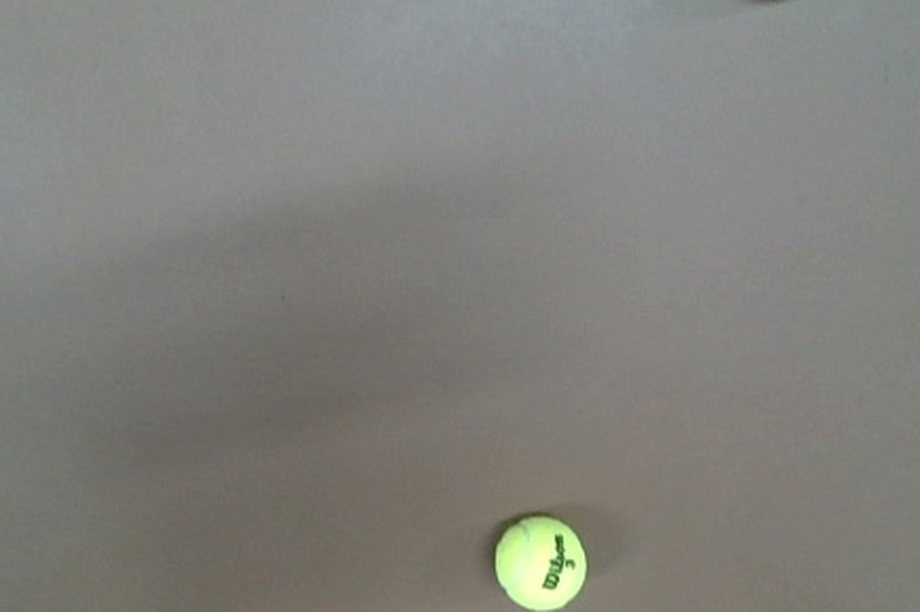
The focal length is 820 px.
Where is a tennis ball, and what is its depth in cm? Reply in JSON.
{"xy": [543, 558], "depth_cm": 59.3}
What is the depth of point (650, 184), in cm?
55.3
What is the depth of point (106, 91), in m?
0.529
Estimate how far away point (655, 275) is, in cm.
57.4
